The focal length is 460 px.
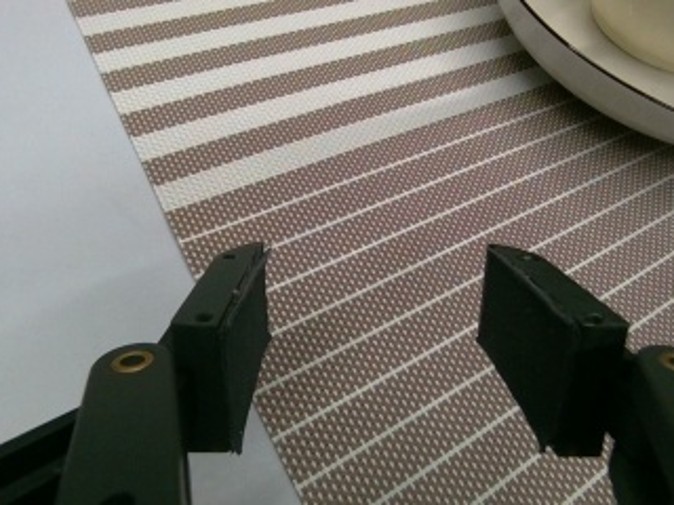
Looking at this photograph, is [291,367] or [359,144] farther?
[359,144]

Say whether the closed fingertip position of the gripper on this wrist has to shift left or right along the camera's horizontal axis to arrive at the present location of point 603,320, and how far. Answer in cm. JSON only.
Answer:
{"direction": "right", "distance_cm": 3.2}

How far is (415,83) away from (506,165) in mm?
52

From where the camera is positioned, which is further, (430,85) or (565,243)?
(430,85)

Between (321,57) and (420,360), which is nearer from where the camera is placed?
(420,360)

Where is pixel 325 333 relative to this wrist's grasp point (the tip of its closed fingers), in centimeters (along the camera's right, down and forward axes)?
(-1.2, 1.6, 1.9)

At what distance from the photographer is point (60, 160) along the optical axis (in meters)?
0.146

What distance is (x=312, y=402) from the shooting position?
122 mm

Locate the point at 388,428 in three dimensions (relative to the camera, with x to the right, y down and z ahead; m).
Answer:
(0.014, 0.047, 0.122)

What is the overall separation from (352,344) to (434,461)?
0.124 ft

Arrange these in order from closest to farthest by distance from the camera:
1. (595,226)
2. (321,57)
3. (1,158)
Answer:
(1,158), (595,226), (321,57)

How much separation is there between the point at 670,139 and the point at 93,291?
0.676 ft

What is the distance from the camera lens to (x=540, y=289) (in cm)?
7.9

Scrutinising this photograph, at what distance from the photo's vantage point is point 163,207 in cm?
14.4

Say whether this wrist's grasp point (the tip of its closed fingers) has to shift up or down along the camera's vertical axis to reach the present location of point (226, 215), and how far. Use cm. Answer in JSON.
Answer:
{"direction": "up", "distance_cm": 1.9}

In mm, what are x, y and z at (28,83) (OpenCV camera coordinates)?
(-109, -60, 159)

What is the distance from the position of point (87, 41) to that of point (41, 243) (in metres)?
0.090

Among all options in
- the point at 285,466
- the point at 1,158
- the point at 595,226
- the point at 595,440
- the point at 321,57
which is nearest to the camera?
the point at 595,440

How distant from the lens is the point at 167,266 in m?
0.134

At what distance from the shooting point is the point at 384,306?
14.0 centimetres

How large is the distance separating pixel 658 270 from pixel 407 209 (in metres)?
0.093

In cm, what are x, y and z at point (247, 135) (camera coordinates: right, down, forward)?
(-3.2, -4.2, 16.3)

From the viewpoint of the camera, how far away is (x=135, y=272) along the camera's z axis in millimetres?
132

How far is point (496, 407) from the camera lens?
0.426ft

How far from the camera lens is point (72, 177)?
144 mm

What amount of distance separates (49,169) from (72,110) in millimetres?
26

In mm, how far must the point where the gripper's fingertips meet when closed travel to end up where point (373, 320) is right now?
27
